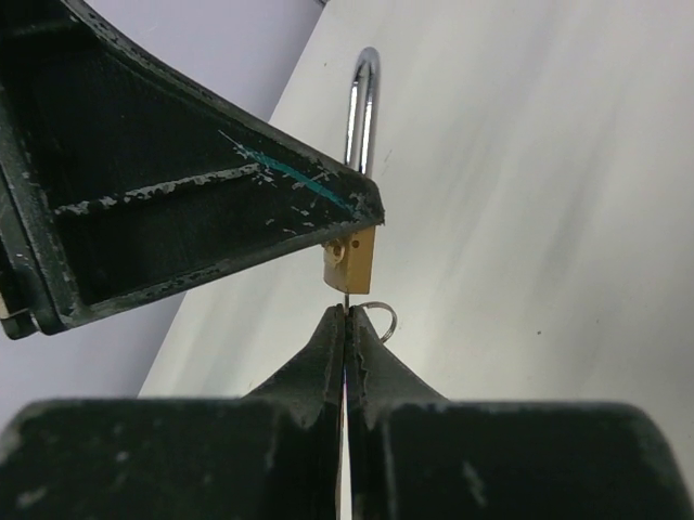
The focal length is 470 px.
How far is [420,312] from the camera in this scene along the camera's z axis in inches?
13.02

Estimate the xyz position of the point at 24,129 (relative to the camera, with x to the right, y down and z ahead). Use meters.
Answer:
(-0.066, -0.027, 0.096)

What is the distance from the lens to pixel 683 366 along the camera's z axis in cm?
20.2

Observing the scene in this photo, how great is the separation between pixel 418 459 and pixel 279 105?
720mm

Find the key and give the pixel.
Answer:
[348, 302]

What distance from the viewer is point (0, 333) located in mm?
619

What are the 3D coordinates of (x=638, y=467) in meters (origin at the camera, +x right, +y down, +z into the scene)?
(0.020, 0.014, 0.031)

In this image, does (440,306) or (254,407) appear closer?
(254,407)

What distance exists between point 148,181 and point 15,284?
35mm

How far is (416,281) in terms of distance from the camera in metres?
0.34

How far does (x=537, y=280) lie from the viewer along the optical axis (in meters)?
0.27

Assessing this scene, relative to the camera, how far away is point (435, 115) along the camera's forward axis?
15.86 inches

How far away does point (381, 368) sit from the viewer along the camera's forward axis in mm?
93

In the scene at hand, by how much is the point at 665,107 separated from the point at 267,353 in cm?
37.3

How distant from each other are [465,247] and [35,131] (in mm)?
267

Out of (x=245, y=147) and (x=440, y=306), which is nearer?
(x=245, y=147)

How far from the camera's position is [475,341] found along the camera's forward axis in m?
0.29

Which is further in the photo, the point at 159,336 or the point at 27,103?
the point at 159,336
